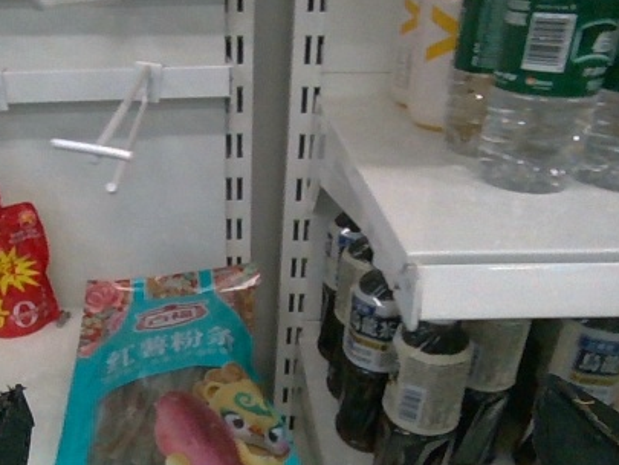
### From the jaws, how far left or right is the teal snack bag at pixel 179,433? I need it in meters. Roughly is fine. Number only. Positive means right.
-0.04

### Forward distance along the gripper's pointing direction, fingertips to the teal snack bag at pixel 179,433? I need it in meters. Roughly is fine. Number only.
0.28

